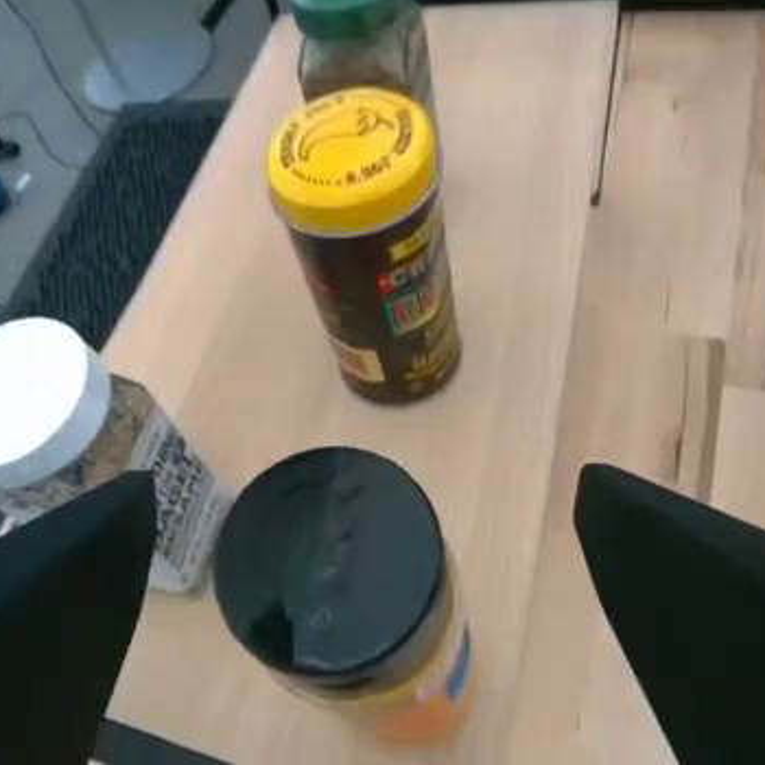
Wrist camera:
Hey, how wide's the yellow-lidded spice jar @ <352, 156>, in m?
0.045 m
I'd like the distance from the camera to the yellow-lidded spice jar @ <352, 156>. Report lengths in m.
0.191 m
